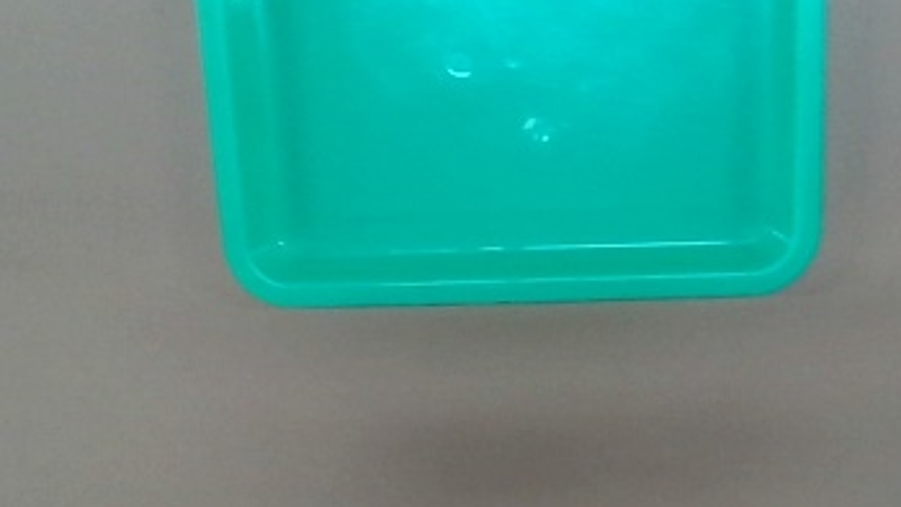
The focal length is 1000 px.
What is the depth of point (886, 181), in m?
0.563
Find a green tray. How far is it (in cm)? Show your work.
Position in the image: (516, 42)
Edges: (205, 58), (822, 36)
Span in pixels = √((822 − 205)² + (58 − 36)²) = 617 px
Actual span ≈ 33.0 cm
Distance = focal length × actual span ÷ span in pixels = 1000 × 33.0 ÷ 617 = 53.5 cm
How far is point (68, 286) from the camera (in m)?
0.600
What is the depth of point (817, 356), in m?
0.586
